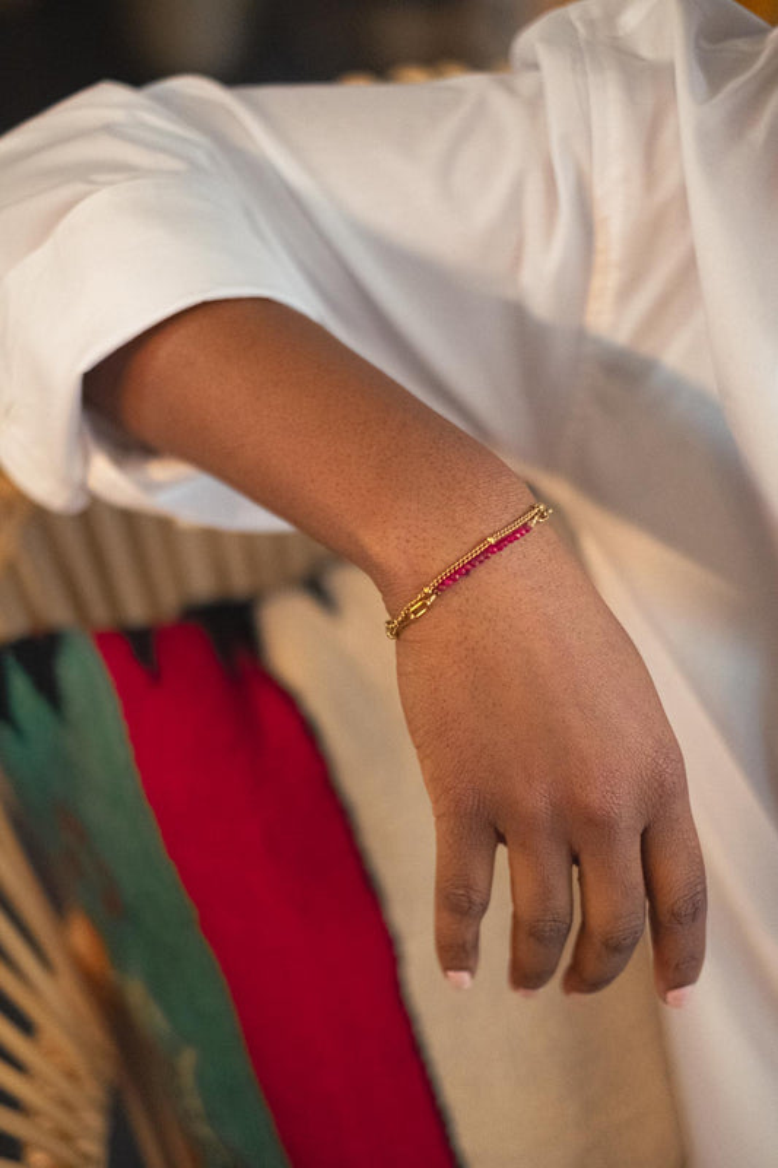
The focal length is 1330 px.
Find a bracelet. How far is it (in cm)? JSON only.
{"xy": [466, 567], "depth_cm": 38.5}
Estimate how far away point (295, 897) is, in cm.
50.3
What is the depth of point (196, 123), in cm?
53.4
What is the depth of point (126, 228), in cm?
46.9
